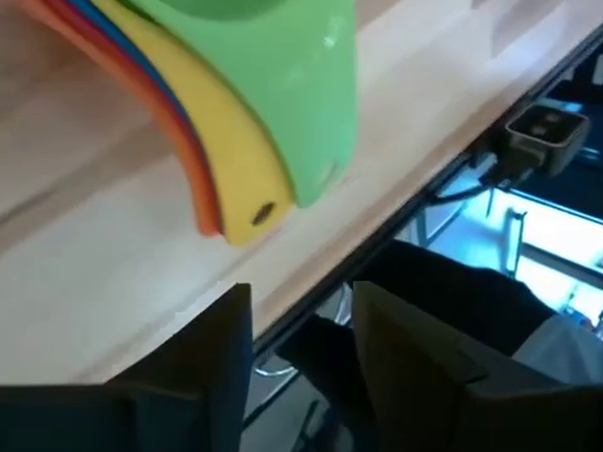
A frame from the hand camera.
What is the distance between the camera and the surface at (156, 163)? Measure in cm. approx. 15.5cm
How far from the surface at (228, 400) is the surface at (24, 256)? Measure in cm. approx. 10.3cm
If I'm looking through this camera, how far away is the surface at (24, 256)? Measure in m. approx. 0.132m
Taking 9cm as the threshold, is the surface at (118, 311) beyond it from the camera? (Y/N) Y
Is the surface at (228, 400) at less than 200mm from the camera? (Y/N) Y
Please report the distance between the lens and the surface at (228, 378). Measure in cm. approx. 6.9cm
